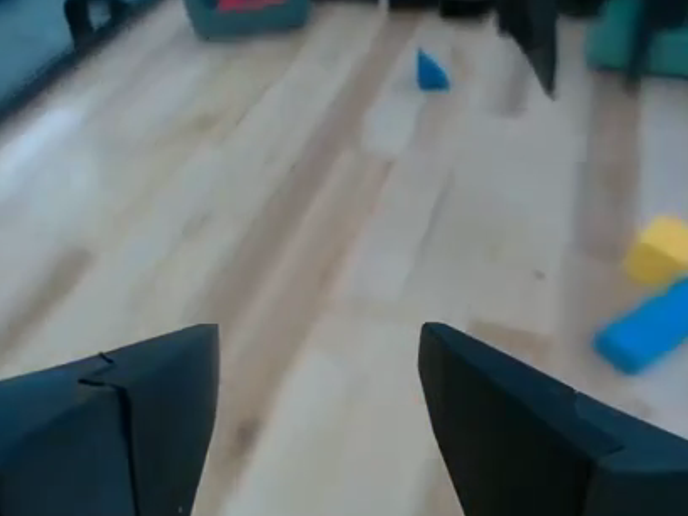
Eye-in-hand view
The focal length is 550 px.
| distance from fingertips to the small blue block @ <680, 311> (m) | 0.301 |
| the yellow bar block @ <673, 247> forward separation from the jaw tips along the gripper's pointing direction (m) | 0.208 |
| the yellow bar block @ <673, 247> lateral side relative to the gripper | right |
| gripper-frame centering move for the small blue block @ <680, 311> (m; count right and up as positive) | (0.224, -0.080) |
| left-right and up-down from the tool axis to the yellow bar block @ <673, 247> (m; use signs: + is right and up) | (0.229, -0.050) |
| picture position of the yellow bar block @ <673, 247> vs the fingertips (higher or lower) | higher |
